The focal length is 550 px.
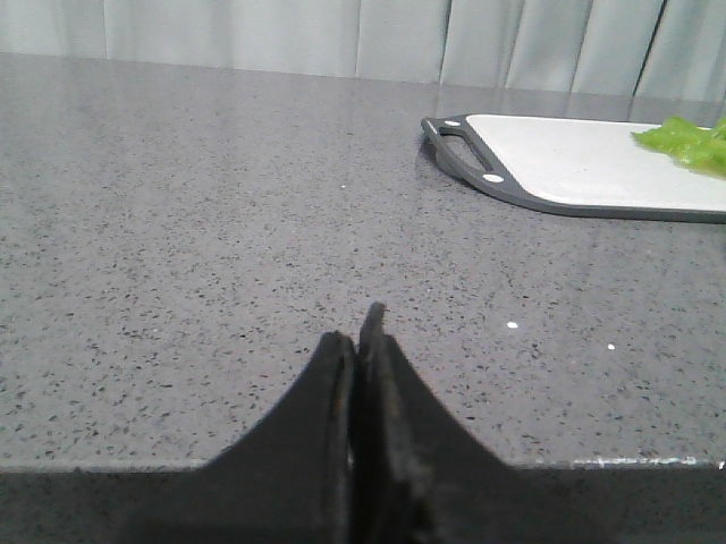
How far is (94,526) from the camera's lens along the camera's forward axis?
179mm

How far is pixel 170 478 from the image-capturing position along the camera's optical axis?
17.7cm

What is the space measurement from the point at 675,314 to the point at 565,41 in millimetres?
584

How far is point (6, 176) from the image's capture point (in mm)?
364

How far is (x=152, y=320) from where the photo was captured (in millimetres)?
242

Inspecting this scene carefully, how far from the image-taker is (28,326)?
0.231 metres

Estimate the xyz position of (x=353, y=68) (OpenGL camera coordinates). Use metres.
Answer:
(-0.014, 0.237, -0.742)

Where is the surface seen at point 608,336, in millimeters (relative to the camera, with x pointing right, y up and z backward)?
(113, -41, -258)

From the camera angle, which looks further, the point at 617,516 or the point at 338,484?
the point at 617,516

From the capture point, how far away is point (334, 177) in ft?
1.352

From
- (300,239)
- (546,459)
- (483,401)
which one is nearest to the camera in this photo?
(546,459)

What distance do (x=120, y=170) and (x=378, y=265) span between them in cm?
20.7

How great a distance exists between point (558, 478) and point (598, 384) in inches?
2.08

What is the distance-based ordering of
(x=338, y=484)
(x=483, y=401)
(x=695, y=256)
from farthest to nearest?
(x=695, y=256)
(x=483, y=401)
(x=338, y=484)

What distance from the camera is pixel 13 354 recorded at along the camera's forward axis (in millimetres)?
216

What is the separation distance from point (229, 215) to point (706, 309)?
26.6 cm

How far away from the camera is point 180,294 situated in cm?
26.1

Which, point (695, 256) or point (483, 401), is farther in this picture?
point (695, 256)

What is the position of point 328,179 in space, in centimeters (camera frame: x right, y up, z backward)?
(-2.6, 4.9, -40.7)

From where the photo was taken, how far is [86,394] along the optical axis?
0.200 meters

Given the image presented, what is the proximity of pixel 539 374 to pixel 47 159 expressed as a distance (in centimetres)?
35.8

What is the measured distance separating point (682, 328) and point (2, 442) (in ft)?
0.930

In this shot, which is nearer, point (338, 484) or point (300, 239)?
point (338, 484)
